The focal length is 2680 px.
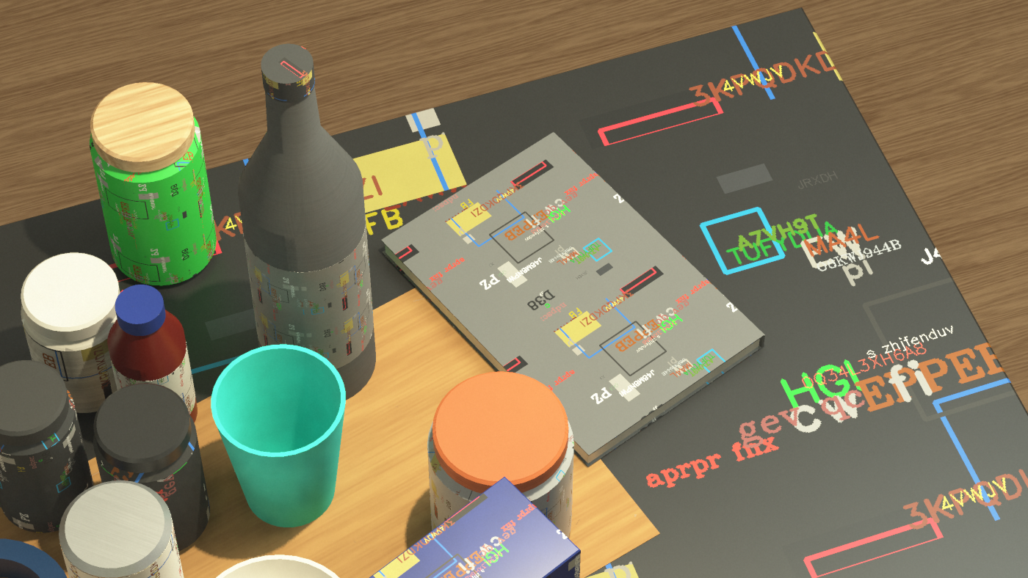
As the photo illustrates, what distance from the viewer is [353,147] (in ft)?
6.181

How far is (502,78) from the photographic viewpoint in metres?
2.845

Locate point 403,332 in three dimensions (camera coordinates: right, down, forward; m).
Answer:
(-0.074, 0.029, 1.790)

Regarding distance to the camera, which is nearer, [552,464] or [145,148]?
[552,464]

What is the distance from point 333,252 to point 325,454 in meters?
0.124

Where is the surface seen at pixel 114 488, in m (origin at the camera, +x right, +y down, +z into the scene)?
(-0.235, 0.117, 1.577)

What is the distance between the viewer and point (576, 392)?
1.744 m

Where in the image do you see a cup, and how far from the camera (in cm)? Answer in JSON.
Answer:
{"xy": [281, 419], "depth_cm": 170.7}

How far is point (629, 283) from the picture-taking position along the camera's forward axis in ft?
5.890

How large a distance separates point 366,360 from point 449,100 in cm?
110.8

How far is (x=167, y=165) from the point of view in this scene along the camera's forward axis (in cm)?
171.3

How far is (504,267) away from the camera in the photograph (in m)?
1.803

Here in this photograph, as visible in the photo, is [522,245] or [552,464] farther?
[522,245]

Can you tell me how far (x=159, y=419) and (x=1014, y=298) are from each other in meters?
1.280

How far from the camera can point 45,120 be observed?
2811 mm

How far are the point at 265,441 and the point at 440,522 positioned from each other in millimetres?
138

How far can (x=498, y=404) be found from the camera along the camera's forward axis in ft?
5.314

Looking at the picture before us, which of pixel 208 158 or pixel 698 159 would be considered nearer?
pixel 698 159
